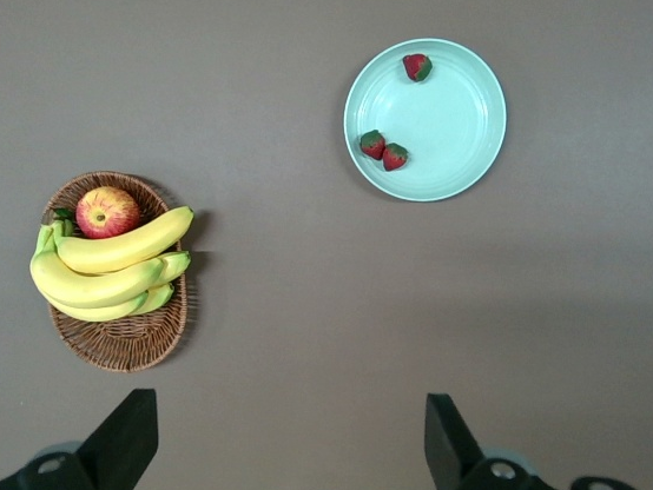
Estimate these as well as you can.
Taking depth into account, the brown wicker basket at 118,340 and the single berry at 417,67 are 55.0 cm apart.
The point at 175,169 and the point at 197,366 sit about 28.4 cm from each other.
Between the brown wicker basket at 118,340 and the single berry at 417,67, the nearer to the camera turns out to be the single berry.
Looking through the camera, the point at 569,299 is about 60.1 cm away.
